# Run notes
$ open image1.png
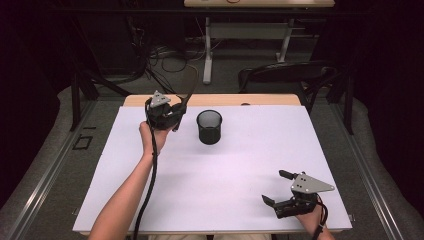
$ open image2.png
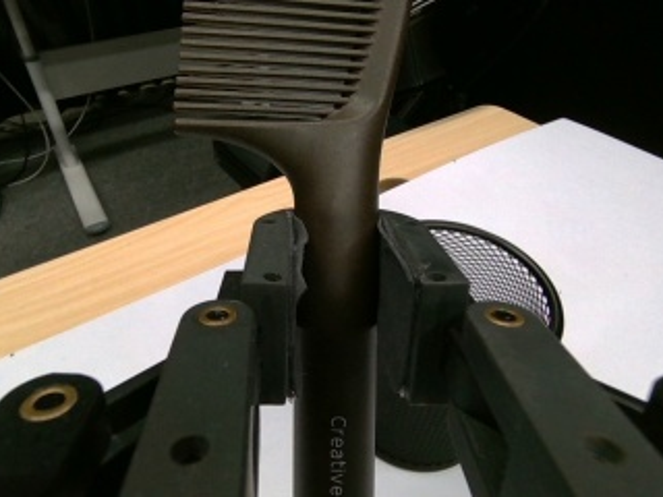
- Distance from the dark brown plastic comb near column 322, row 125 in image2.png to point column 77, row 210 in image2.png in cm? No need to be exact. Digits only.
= 145
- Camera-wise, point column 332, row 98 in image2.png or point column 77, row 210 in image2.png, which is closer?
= point column 332, row 98 in image2.png
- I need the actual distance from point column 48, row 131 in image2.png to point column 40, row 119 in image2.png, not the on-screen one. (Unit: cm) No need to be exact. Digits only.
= 8
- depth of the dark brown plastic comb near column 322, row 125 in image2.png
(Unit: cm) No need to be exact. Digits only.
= 10
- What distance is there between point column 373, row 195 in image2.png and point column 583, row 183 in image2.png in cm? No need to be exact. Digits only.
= 42
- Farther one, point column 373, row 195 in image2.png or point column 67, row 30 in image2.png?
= point column 67, row 30 in image2.png
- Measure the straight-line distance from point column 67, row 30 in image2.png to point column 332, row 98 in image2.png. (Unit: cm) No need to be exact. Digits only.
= 188
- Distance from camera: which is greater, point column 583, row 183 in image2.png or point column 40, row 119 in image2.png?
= point column 40, row 119 in image2.png
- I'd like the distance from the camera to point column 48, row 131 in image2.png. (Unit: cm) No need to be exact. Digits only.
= 161
